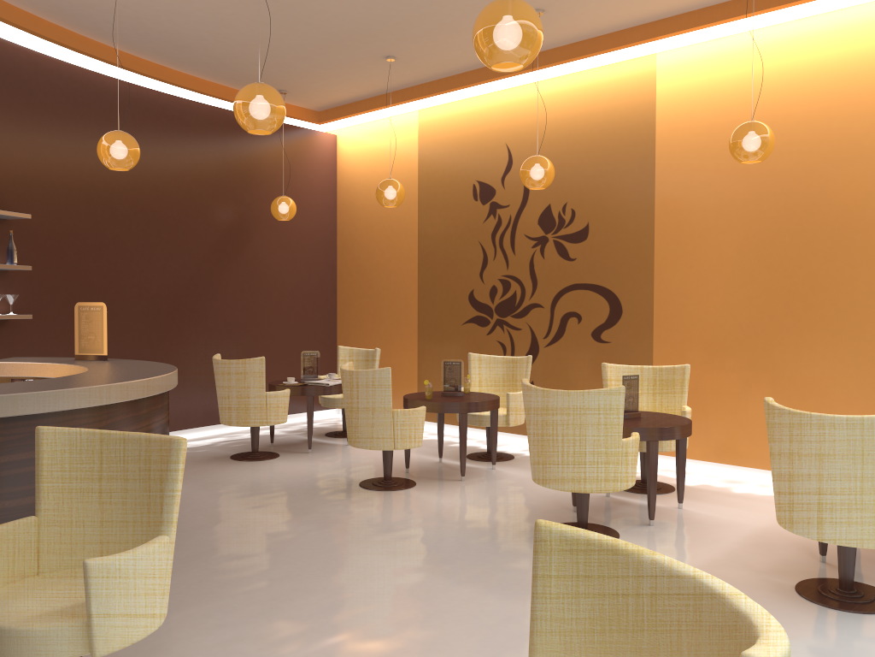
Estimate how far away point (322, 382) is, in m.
7.907
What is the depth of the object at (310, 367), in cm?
813.8
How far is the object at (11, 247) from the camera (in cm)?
653.5
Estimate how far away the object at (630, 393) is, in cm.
556.1
